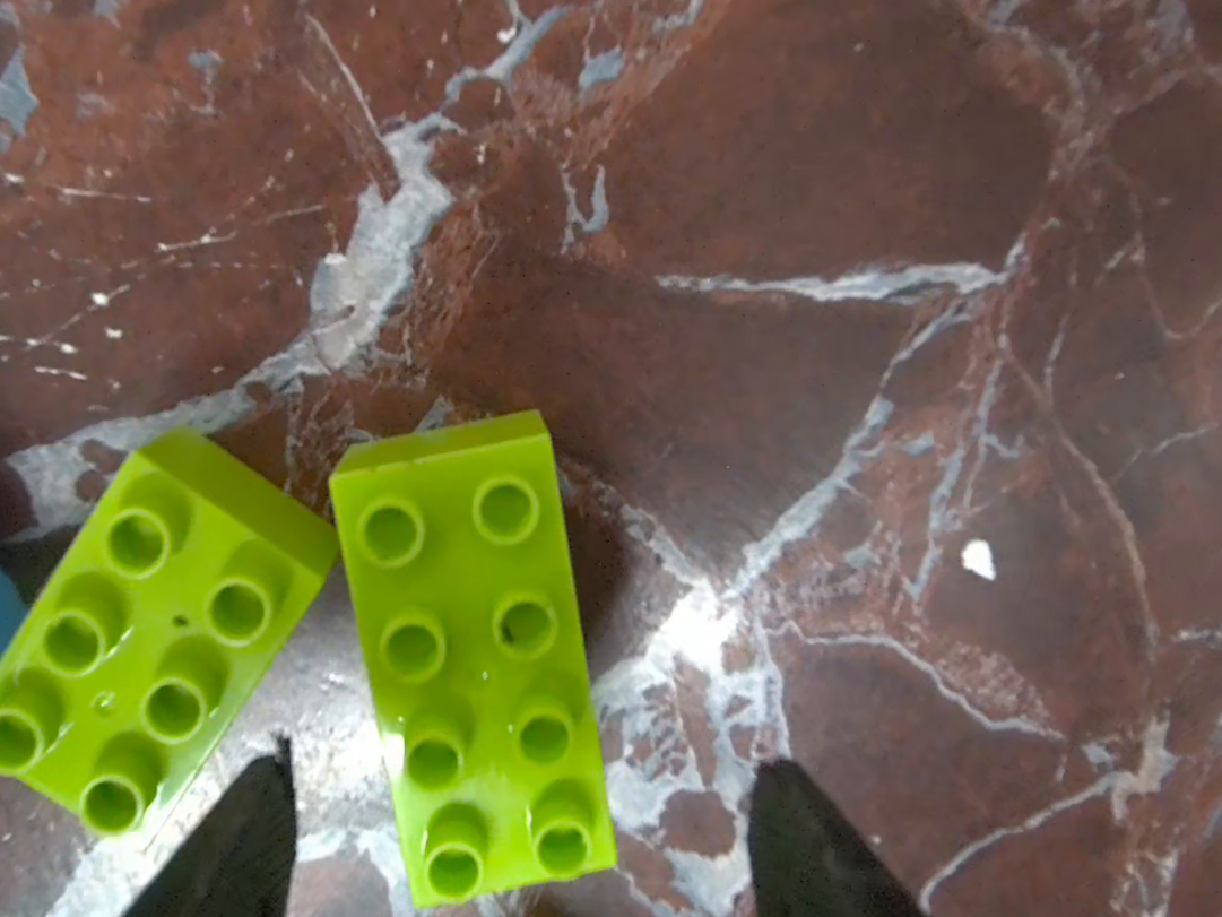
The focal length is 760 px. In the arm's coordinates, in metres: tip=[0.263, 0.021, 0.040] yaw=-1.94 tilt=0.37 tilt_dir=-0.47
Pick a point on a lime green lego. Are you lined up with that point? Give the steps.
Lime green lego: at (197, 562)
Going straight down, the gripper lands at: (513, 730)
Gap right in the image ≈ -0.045 m
Gap up in the image ≈ 0.022 m
Image right, in the arm's axes = (cos(yaw), sin(yaw)) = (cos(-1.94), sin(-1.94)) = (-0.361, -0.933)
Image up, in the arm's axes = (-sin(yaw), cos(yaw)) = (0.933, -0.361)
Move = gap right · image right + gap up · image up = -0.045 · (-0.361, -0.933) + 0.022 · (0.933, -0.361) = (0.037, 0.034) m
Goal = tip + move = (0.263, 0.021) + (0.037, 0.034) = (0.300, 0.055) m
Distance to move = √(0.037² + 0.034²) = 0.050 m
Lined up (within 0.02 m)? 0.050 ≥ 0.02, so no
